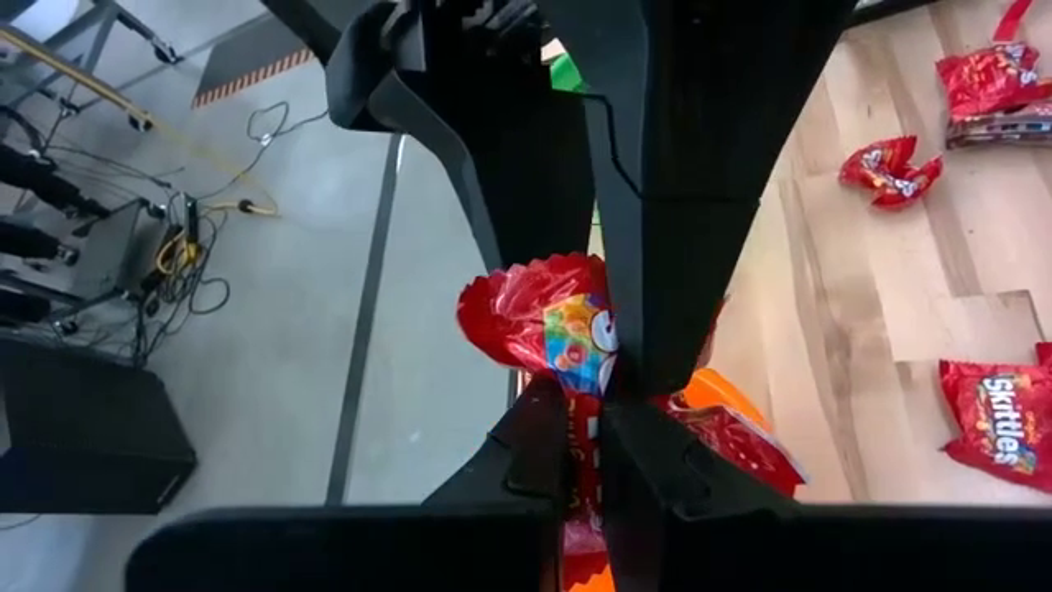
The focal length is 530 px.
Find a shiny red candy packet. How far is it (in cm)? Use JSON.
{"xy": [878, 170], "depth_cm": 42.2}
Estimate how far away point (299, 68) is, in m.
2.698
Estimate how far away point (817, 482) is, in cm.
38.5
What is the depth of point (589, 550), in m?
0.094
